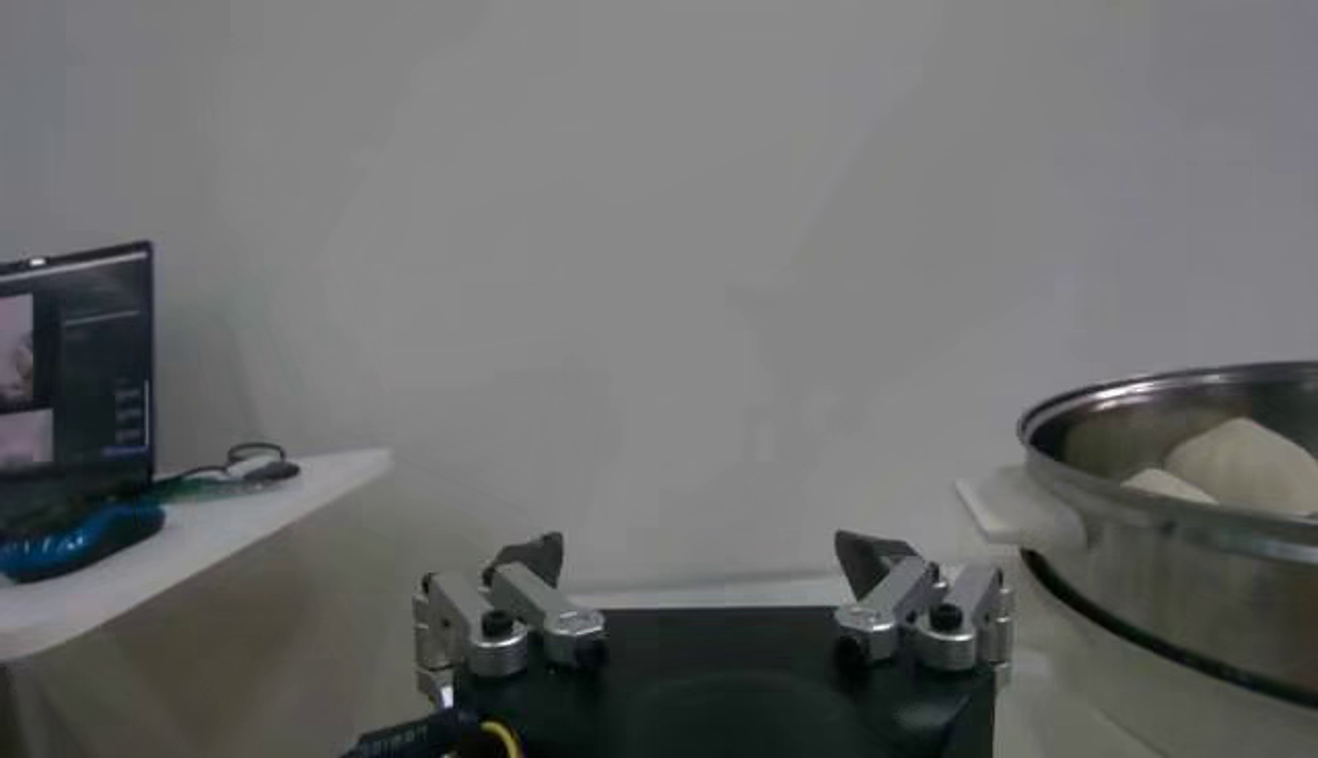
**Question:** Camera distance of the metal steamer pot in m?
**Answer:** about 0.26 m

